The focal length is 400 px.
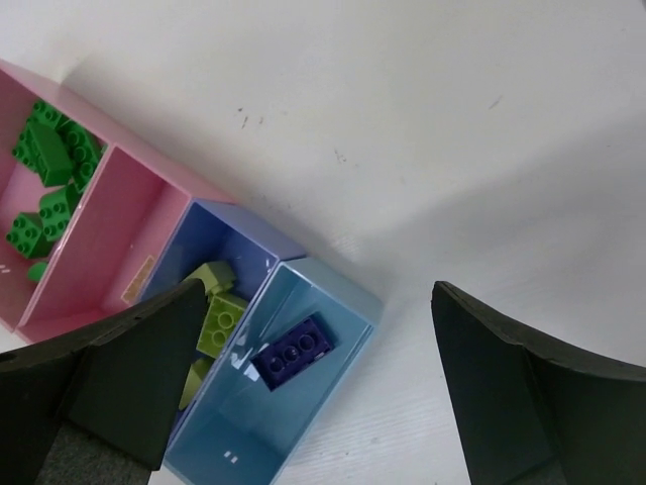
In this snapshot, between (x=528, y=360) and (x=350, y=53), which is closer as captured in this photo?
(x=528, y=360)

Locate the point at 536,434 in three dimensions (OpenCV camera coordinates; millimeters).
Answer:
(38, 36, 73)

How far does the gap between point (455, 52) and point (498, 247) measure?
14.8 centimetres

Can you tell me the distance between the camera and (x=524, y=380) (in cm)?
7.7

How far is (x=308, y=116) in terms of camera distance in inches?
12.53

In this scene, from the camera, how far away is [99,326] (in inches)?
3.82

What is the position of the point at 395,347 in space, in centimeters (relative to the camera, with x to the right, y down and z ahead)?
(4.9, 8.3, 30.7)

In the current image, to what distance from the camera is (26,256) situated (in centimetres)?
35.5

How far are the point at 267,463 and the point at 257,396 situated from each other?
0.05 m

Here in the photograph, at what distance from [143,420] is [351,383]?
23.1cm

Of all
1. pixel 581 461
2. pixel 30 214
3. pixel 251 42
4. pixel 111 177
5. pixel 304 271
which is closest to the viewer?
pixel 581 461

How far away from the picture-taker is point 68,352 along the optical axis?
3.16 inches

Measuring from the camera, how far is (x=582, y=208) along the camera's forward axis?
276 millimetres

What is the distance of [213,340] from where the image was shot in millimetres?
310

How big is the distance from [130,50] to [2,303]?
0.24 meters

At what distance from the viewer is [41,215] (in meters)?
0.35

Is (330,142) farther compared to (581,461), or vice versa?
(330,142)
